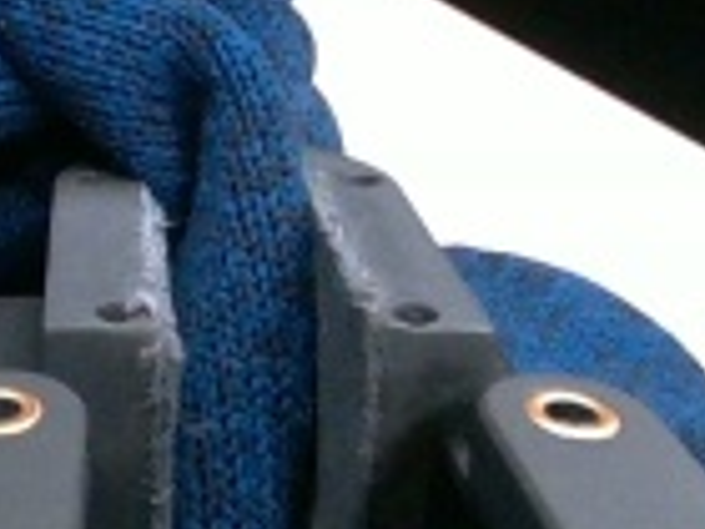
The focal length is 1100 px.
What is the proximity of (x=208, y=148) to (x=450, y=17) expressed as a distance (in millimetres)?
672

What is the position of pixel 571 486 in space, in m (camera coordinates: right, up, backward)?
(0.013, -0.013, -0.071)

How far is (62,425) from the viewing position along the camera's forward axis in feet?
0.23

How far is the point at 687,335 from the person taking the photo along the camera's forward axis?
1.845ft

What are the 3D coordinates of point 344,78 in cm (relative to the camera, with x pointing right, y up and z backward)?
(-0.6, 11.0, -64.9)

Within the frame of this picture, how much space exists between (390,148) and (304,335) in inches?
20.41

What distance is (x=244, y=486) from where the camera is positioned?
0.09 m

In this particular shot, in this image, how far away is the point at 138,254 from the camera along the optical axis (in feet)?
0.29

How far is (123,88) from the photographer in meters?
0.10

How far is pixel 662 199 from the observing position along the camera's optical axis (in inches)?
25.73

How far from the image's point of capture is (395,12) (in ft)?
2.40

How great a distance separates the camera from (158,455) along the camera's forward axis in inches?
3.20

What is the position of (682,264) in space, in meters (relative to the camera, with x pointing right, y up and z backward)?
(0.163, 0.002, -0.607)

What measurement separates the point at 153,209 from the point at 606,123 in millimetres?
628

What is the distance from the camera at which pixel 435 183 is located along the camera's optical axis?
23.32 inches

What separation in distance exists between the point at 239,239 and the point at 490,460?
0.03 m
